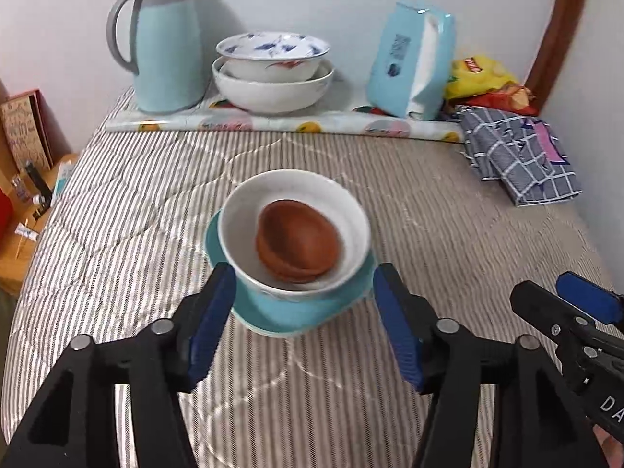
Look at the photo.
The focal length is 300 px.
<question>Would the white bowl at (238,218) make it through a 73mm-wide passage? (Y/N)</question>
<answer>N.</answer>
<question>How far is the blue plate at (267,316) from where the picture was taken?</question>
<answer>237mm.</answer>
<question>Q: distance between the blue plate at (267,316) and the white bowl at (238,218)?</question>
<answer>88mm.</answer>
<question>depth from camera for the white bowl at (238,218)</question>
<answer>241mm.</answer>
